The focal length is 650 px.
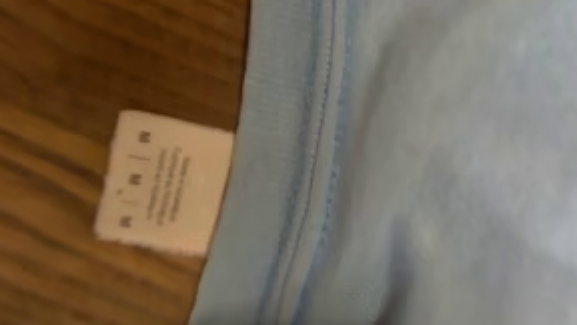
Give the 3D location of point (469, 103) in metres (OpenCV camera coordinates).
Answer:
(0.040, -0.013, 0.142)

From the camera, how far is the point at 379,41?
142 mm

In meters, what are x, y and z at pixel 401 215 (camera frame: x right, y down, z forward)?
(0.025, 0.012, 0.141)

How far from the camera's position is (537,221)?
14.2 cm

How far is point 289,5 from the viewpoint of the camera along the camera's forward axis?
0.14 m

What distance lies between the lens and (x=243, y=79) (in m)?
0.14

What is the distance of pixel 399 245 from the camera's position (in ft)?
0.46

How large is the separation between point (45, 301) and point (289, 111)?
0.06m

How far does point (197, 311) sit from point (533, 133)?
0.08 meters

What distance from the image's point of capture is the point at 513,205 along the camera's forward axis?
5.56 inches

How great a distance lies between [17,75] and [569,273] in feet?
0.41

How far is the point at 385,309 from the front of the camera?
0.465 feet

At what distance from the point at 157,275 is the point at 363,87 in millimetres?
59

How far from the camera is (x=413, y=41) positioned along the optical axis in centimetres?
14.1

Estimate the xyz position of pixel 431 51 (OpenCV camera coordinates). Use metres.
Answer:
(0.031, -0.024, 0.141)

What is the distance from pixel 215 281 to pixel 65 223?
0.104ft

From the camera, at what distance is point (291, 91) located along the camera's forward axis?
0.14 meters

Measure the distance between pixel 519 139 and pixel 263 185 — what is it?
58 millimetres
